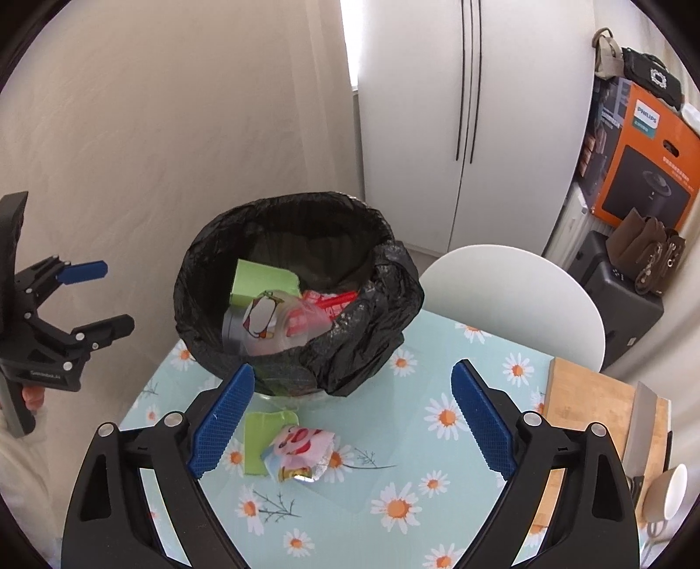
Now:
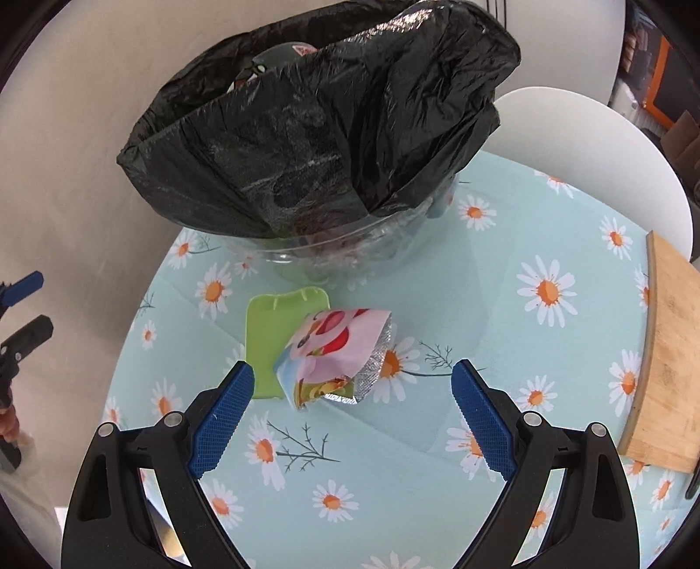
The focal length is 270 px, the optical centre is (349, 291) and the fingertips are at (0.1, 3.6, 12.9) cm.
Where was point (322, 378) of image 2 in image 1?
[295, 467]
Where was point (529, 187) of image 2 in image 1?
[448, 339]
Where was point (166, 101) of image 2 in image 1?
[193, 262]
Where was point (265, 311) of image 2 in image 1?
[256, 421]
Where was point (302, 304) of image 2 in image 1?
[281, 421]
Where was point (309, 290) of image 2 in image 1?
[286, 413]
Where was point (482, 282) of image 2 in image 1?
[399, 413]
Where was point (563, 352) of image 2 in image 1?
[456, 455]
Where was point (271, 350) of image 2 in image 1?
[260, 445]
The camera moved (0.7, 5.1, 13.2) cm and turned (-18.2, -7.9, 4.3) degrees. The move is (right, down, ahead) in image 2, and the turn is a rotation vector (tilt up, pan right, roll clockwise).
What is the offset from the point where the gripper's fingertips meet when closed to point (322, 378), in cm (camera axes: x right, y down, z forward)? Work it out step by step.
Match in image 1: (295, 467)
Lens distortion: too large to triangulate
Depth ≈ 14.4 cm
Right of the camera ≈ -1.5 cm
Down from the camera ≈ 4.9 cm
From the fingertips = (right, down, depth) - fingertips = (-1.5, 4.9, 14.4) - (0.1, 3.6, 12.9) = (-1.6, 1.3, 1.5) cm
Between the fingers? maybe
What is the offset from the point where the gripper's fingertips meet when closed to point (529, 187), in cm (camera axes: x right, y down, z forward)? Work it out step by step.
Match in image 1: (448, 339)
Lens distortion: too large to triangulate
Depth ≈ 22.6 cm
Right of the camera ≈ 19.4 cm
Down from the camera ≈ -11.0 cm
From the fingertips = (right, down, depth) - fingertips = (19.4, -11.0, 22.6) - (0.1, 3.6, 12.9) = (19.3, -14.6, 9.7) cm
Between the fingers? no
